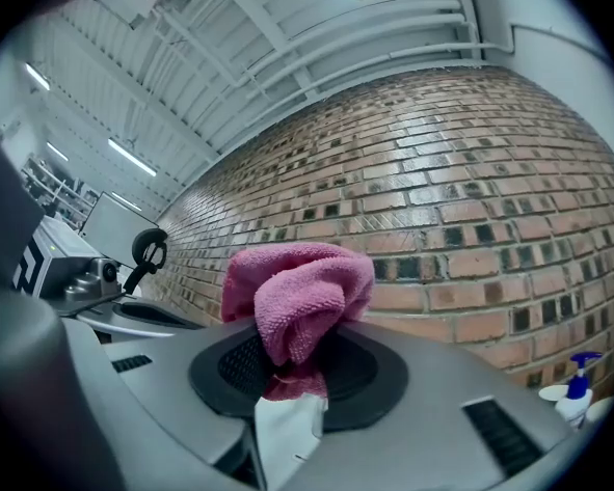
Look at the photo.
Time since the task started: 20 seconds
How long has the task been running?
20 seconds
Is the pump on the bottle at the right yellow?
No, it's blue.
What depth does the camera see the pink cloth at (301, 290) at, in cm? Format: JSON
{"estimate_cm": 7.7}
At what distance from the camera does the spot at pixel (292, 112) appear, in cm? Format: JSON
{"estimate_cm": 112.6}
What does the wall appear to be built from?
The wall appears to be made of bricks.
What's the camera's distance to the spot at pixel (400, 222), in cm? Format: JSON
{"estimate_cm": 34.6}
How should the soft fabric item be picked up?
Pinch a fold and lift gently.
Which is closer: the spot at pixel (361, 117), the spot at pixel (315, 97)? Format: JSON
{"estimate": "spot at pixel (361, 117)"}
